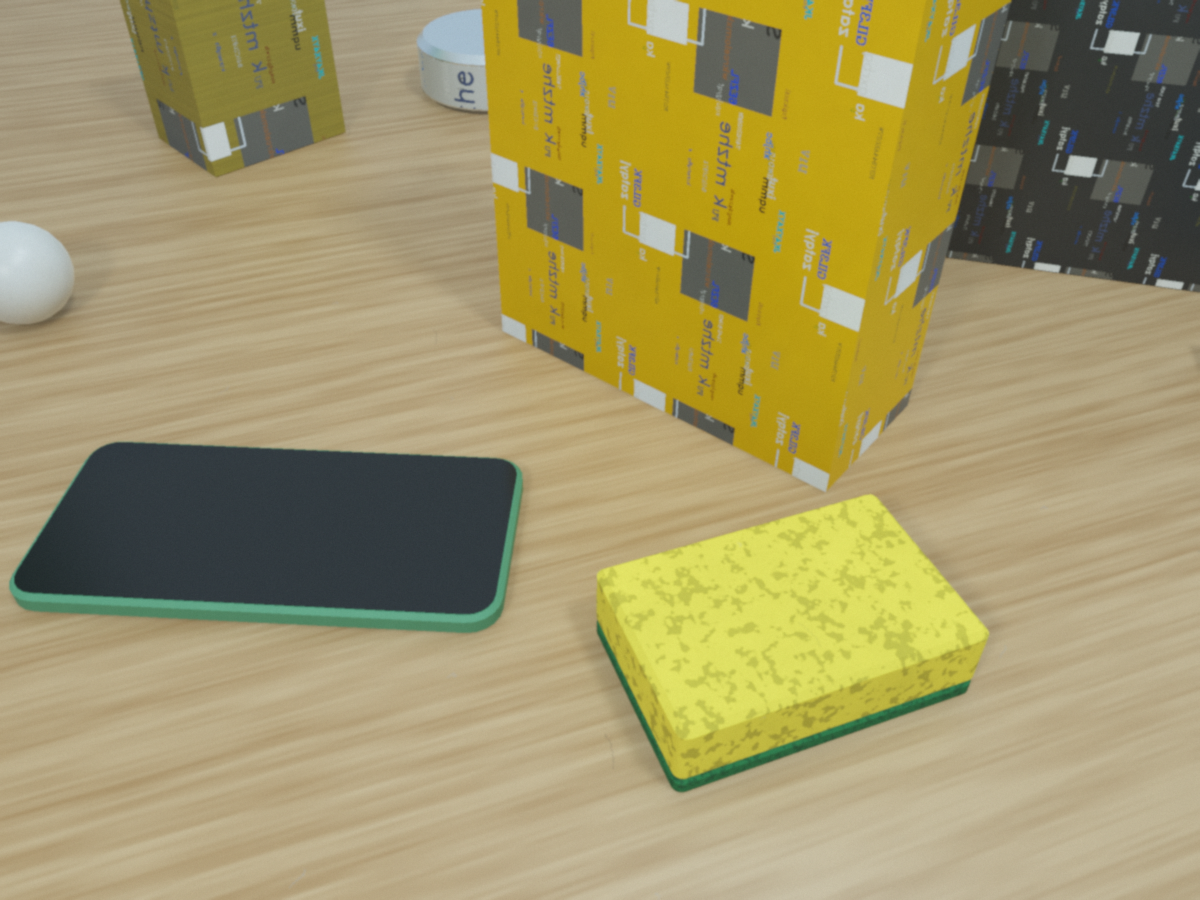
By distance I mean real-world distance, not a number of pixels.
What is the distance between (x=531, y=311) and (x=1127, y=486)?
9.30 inches

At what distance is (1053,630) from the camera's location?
33.1 cm

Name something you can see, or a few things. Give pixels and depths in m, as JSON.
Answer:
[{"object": "phone", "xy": [279, 538], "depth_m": 0.348}]

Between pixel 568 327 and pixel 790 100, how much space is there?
0.146m

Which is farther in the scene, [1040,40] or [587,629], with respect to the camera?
[1040,40]

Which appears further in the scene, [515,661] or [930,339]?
[930,339]

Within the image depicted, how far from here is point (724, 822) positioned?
282mm

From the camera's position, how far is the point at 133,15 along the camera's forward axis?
1.764ft

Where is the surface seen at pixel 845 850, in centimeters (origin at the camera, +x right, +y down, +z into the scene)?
(6.4, 10.5, 27.6)

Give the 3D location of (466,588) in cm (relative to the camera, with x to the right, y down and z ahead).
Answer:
(-4.2, 4.4, 33.2)

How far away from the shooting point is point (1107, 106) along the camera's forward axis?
438mm

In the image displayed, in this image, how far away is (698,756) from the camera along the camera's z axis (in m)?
0.277

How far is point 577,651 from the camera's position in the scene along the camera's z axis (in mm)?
324

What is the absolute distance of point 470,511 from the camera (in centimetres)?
35.8

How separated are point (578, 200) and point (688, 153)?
0.057 m

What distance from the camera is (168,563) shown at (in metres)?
0.340

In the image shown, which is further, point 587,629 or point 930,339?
point 930,339

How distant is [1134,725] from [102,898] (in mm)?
286
